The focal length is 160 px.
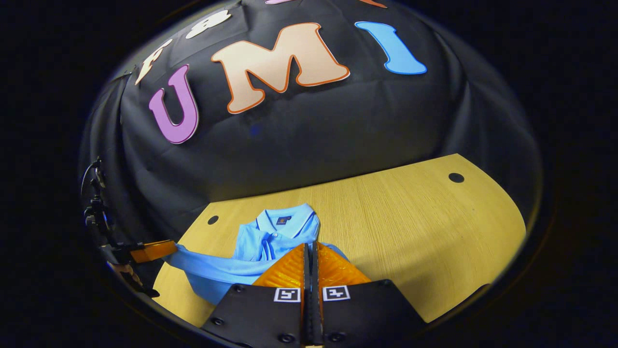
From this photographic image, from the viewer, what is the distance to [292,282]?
0.252ft

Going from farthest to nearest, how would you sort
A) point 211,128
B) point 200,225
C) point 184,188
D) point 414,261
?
point 184,188 > point 200,225 > point 211,128 > point 414,261

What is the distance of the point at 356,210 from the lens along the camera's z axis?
1.170 feet

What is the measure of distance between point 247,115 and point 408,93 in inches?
18.66

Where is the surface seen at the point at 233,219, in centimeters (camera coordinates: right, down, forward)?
(-25.7, 15.7, 45.8)

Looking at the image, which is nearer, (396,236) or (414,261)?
(414,261)

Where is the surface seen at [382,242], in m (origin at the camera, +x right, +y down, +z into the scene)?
(0.140, 0.142, 0.250)

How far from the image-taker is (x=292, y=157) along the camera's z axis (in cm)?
45.6

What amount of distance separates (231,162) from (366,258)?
0.495m

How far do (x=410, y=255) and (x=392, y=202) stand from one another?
0.543ft

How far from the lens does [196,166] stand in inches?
18.89

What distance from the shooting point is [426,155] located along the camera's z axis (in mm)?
423

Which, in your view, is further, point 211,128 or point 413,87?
point 211,128

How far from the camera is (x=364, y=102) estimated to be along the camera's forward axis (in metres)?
0.351

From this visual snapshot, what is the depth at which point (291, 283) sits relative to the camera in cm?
7.4

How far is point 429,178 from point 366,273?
345 mm

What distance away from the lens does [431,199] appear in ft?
0.942

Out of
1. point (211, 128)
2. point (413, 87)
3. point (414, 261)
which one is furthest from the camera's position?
point (211, 128)

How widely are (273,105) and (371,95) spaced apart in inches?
10.45

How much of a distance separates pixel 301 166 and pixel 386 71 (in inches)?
16.65

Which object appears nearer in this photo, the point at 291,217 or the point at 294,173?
the point at 291,217

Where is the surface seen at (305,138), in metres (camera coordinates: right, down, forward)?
(-0.011, -0.125, 0.420)

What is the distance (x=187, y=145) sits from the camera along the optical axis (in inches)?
16.81
